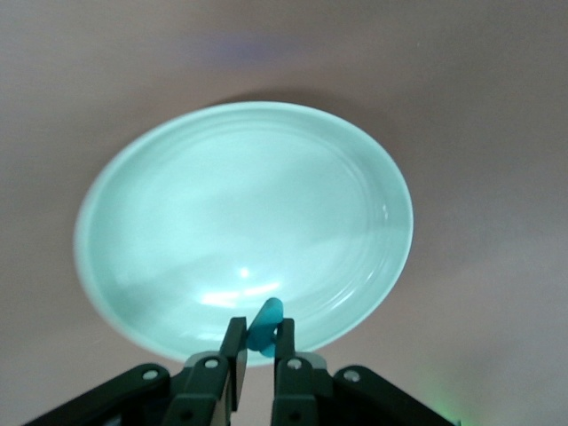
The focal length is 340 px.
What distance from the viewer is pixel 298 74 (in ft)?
0.581

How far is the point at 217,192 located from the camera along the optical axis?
202mm

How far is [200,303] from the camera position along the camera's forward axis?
0.246m

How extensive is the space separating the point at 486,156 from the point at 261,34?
16.2 cm

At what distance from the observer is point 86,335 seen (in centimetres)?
25.5

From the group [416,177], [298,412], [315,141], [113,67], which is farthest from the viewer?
[416,177]

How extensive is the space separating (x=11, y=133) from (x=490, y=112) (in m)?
0.265

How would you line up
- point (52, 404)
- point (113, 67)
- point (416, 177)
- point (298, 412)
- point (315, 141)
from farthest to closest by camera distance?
point (52, 404) → point (416, 177) → point (315, 141) → point (113, 67) → point (298, 412)

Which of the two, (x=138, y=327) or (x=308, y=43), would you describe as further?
(x=138, y=327)

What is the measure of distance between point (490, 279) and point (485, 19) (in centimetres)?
20.6

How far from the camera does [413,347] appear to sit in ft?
1.078

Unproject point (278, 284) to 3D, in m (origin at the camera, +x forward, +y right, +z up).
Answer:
(0.249, -0.006, -0.051)

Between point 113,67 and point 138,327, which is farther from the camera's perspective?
point 138,327

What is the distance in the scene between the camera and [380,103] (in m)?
0.192

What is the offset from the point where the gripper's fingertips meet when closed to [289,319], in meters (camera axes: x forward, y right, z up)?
(-0.008, 0.012, 0.012)

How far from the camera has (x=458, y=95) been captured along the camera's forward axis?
0.645 ft

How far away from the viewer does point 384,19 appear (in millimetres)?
169

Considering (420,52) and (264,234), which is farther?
(264,234)

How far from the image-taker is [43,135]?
0.173 m

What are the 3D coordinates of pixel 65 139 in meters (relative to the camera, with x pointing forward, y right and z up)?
(0.176, -0.114, 0.039)

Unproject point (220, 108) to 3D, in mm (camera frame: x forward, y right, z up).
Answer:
(152, -29, 47)

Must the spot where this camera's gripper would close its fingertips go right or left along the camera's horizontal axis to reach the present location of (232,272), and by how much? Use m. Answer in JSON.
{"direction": "left", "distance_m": 0.026}

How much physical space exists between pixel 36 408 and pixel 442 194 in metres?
0.371

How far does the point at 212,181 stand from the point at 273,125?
49mm

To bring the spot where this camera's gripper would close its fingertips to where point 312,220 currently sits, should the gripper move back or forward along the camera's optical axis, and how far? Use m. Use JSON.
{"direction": "forward", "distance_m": 0.060}

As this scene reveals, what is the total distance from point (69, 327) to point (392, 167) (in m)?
0.248

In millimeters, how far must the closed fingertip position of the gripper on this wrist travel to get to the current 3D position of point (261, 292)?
87
